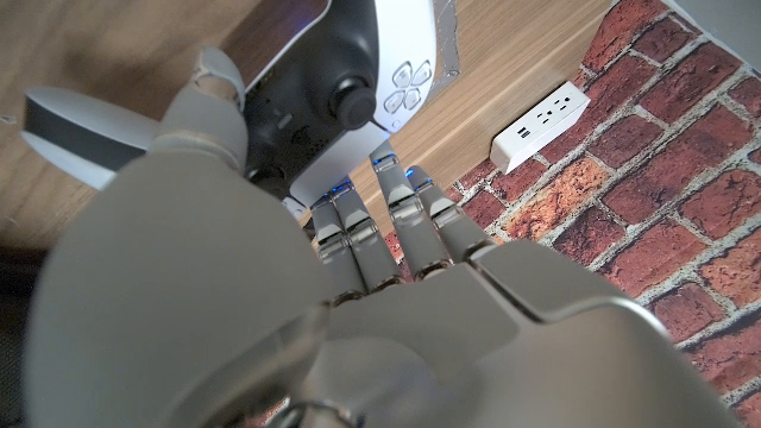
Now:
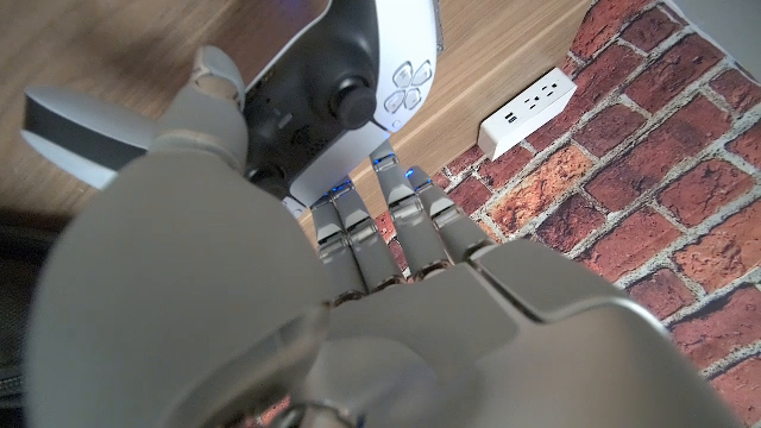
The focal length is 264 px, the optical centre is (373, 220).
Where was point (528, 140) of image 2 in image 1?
[541, 153]
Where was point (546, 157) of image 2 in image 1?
[560, 170]
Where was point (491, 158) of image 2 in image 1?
[504, 172]
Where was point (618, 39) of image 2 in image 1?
[630, 50]
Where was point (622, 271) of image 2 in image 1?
[645, 285]
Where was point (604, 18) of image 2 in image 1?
[614, 30]
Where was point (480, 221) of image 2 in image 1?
[495, 235]
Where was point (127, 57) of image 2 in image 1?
[162, 105]
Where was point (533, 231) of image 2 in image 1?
[549, 245]
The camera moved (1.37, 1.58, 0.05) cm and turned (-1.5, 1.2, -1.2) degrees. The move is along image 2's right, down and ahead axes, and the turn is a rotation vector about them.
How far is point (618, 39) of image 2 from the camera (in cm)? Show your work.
Match in image 1: (630, 50)
Lens distortion: small, but non-square pixels can throw off triangulation
Depth ~ 43.6 cm
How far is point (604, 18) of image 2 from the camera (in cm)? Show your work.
Match in image 1: (614, 30)
Lens distortion: small, but non-square pixels can throw off triangulation
Depth ~ 44.8 cm
